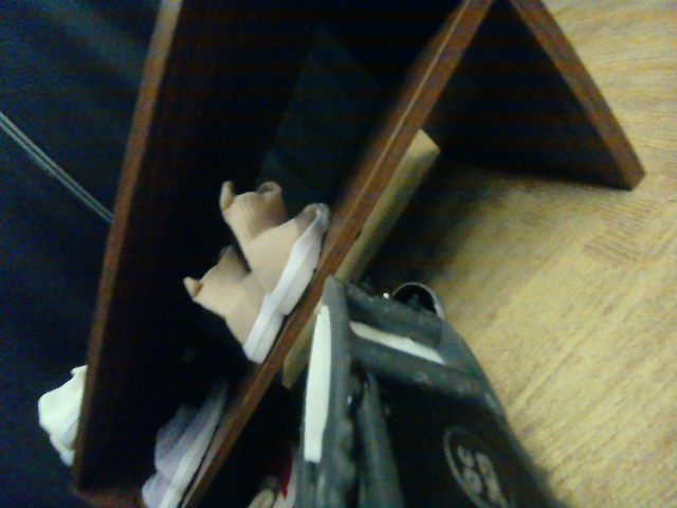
Q1. How far away from the viewer does the surface at [549, 49] sit in cm? No need to be exact. Reply in plain English.
A1. 12 centimeters from the camera.

Q2. Looking at this photo, would you say the surface at [304, 268] is nearer to the camera than the surface at [567, 54]? Write 1 for yes and 0 for no.
A2. 0

Q3. ok so the surface at [214, 435] and the surface at [507, 155], which one is further away from the camera in this shot
Reply in plain English.
A3. My answer is the surface at [214, 435].

Q4. Along the viewing direction, how far away is the surface at [415, 277] in cm? No need to be exact. Reply in plain English.
A4. Roughly 29 centimeters from the viewpoint.

Q5. What distance separates the surface at [431, 147] from the camera in cm? No need to be exact. Reply in plain English.
A5. The depth is 41 centimeters.

Q6. How far do you reckon the surface at [431, 147] is from the surface at [549, 49] in cm? No need to be exact. Reply in plain English.
A6. 30 centimeters

